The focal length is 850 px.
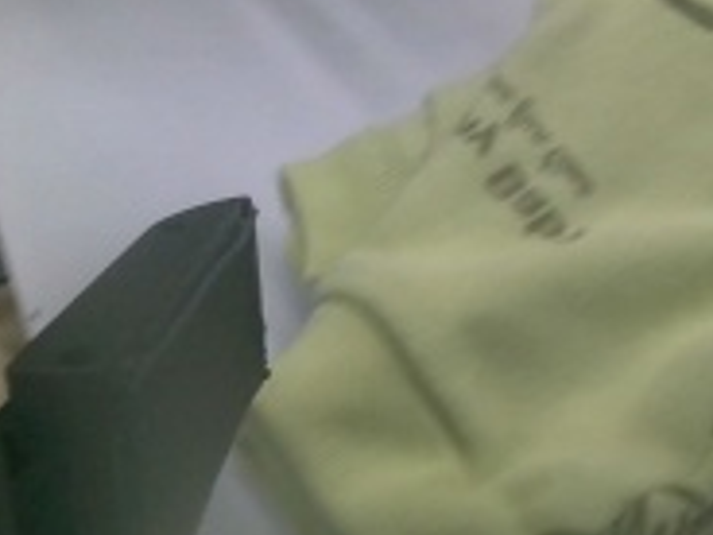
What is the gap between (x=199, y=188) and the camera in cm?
21.9

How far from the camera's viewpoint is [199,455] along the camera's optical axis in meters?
0.086

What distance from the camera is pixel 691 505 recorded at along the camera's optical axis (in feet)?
0.396

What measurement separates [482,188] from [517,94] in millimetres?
22

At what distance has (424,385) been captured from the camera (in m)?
0.141

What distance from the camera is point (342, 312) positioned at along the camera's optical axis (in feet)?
0.495

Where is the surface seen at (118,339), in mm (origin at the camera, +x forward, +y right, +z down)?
(76, -20, 6)

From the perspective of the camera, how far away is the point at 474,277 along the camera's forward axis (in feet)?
0.483

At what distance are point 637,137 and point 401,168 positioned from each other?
0.049 metres

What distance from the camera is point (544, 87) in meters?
0.165

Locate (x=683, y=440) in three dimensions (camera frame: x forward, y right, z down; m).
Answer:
(0.125, 0.050, 0.026)

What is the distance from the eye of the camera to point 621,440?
12.8cm

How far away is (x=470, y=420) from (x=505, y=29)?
0.140 meters

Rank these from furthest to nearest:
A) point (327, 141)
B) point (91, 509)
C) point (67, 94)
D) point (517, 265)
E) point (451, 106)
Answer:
1. point (67, 94)
2. point (327, 141)
3. point (451, 106)
4. point (517, 265)
5. point (91, 509)

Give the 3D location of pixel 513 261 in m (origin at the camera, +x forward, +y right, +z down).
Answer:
(0.147, 0.028, -0.001)

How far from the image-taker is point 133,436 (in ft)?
0.236

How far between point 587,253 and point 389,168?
4.9 cm

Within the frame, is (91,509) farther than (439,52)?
No

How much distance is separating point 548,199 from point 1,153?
15.5 cm

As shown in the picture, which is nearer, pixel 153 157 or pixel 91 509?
pixel 91 509

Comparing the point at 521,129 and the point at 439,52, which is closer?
the point at 521,129

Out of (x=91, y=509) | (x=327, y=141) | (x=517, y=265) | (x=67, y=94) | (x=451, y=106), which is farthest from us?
(x=67, y=94)
